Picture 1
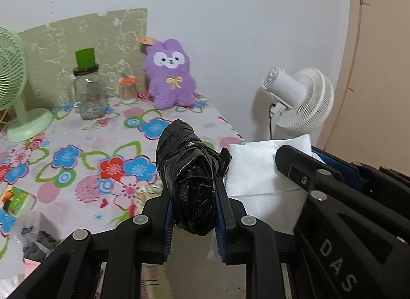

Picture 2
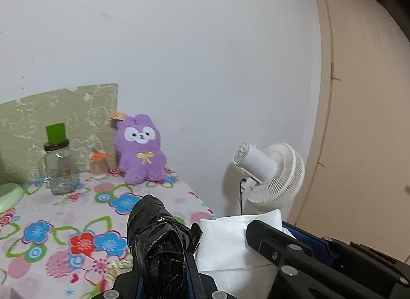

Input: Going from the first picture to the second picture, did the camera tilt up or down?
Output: Up.
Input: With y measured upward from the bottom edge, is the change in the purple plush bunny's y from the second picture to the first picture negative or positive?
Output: Positive.
